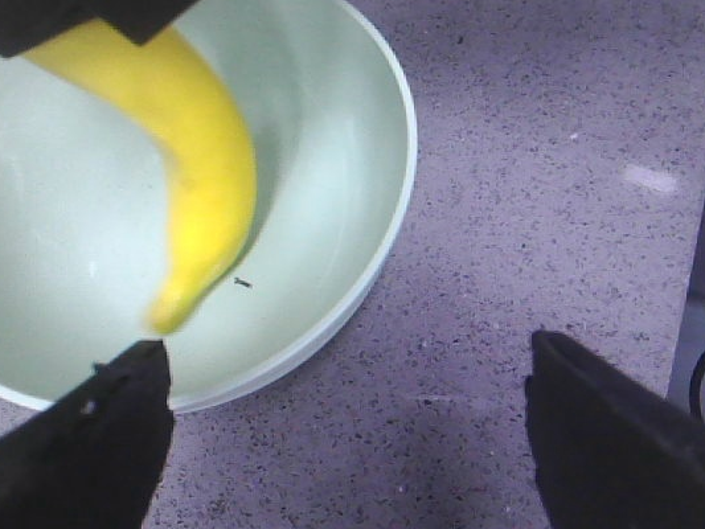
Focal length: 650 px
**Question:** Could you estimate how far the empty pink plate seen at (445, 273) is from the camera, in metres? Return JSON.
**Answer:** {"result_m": null}

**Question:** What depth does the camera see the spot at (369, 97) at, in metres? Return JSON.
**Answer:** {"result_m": 0.272}

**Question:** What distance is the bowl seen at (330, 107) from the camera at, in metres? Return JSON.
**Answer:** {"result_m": 0.298}

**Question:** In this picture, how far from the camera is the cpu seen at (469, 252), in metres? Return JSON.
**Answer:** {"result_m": null}

